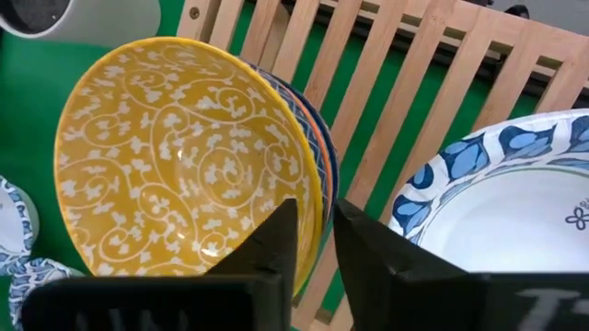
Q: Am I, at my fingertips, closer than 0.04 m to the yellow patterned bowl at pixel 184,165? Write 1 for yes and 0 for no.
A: 0
